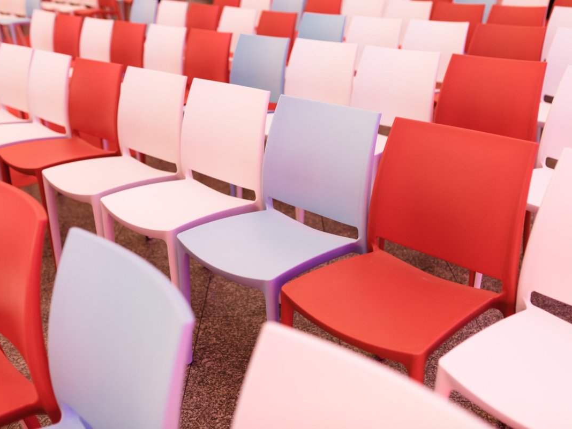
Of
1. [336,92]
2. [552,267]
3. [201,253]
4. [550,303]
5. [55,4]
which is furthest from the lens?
[55,4]

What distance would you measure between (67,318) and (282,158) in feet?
3.65

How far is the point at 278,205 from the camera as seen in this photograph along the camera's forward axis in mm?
3113

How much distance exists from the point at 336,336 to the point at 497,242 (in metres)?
0.52

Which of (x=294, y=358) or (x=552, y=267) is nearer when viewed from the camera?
(x=294, y=358)

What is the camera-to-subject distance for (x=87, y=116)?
2787 millimetres

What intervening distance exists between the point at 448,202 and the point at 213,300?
116 centimetres

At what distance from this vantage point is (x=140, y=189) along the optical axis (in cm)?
223

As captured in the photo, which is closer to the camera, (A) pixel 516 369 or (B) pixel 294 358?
(B) pixel 294 358

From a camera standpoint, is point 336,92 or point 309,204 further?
point 336,92

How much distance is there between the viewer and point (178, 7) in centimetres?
495

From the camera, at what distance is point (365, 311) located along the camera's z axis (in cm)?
140

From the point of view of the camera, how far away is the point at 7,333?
1.20 metres

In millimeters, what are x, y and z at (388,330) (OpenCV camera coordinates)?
(254, 287, 1318)

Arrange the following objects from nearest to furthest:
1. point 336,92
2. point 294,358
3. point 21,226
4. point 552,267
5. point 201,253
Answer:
point 294,358 → point 21,226 → point 552,267 → point 201,253 → point 336,92

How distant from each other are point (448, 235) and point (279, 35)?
9.69ft

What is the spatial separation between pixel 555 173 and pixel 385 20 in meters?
2.67

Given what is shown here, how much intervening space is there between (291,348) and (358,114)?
1.25m

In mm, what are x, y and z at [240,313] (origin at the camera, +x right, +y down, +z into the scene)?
(-189, 411, 2219)

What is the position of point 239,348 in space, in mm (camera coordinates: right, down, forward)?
(-176, 504, 1994)

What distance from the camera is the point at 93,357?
92 cm

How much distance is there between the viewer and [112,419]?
0.91m

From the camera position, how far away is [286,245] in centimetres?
177
